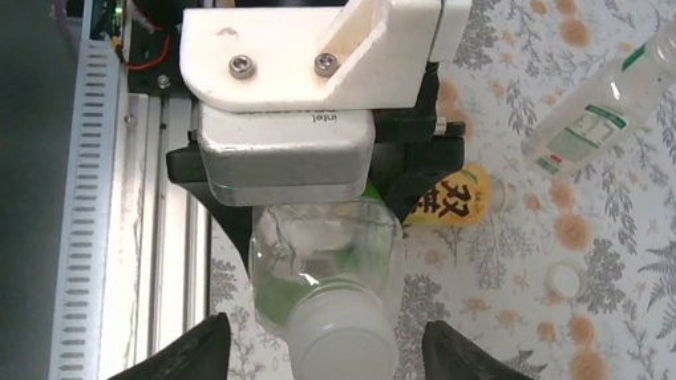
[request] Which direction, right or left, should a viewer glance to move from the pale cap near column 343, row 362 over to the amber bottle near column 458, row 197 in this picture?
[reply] Right
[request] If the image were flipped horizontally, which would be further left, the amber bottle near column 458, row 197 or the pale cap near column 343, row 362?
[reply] The amber bottle
